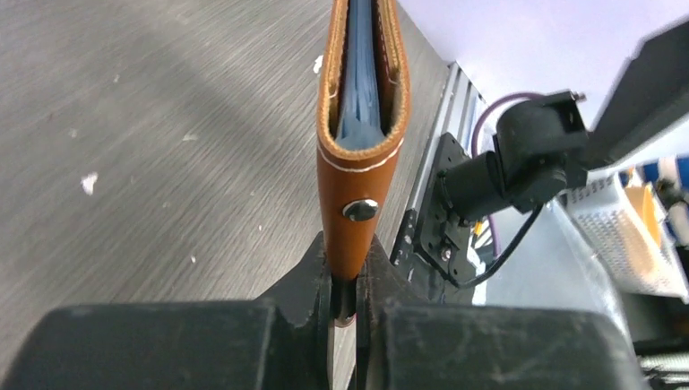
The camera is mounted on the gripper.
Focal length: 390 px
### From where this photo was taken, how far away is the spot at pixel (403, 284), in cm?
Roughly 9.2 cm from the viewpoint.

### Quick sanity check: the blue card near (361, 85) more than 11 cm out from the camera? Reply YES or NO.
NO

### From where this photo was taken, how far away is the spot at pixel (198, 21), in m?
It's about 0.282 m away.

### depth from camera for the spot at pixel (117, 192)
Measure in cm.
About 19.8 cm.

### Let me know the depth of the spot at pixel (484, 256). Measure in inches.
The camera is 17.5 in from the spot at pixel (484, 256).

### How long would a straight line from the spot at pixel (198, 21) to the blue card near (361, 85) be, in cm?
26.3 cm

